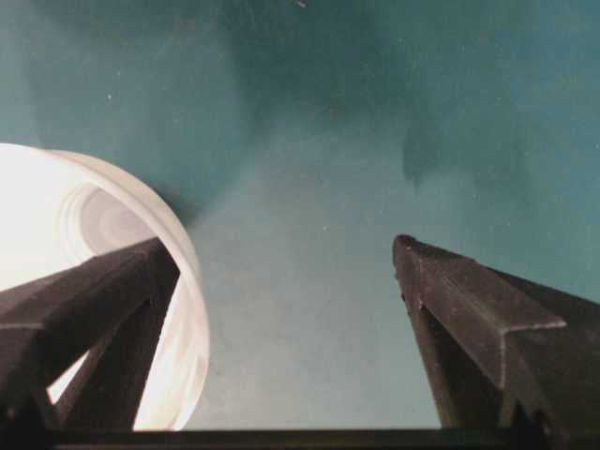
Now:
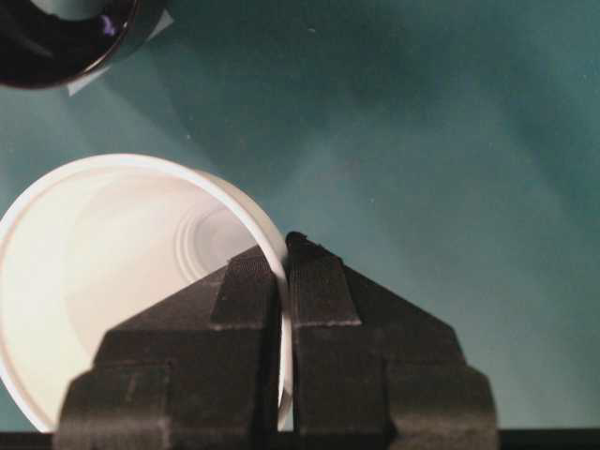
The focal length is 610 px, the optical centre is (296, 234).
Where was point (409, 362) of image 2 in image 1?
on the gripper
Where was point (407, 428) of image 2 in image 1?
on the gripper
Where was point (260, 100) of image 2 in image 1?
[219, 82]
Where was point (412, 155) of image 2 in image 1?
[388, 193]
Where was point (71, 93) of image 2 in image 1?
out of view
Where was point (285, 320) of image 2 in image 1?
moved
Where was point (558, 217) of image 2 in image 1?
hidden
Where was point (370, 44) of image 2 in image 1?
[374, 49]
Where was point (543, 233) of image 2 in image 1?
hidden
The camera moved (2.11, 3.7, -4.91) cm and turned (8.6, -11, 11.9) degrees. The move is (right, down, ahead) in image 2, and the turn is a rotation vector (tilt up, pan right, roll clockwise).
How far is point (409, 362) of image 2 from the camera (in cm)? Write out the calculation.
Same point in image 1: it moves with the camera, so can't triangulate
Depth by eye ~ 8.0 cm
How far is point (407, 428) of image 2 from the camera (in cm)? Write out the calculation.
Same point in image 1: it moves with the camera, so can't triangulate
Depth by eye ~ 7.8 cm
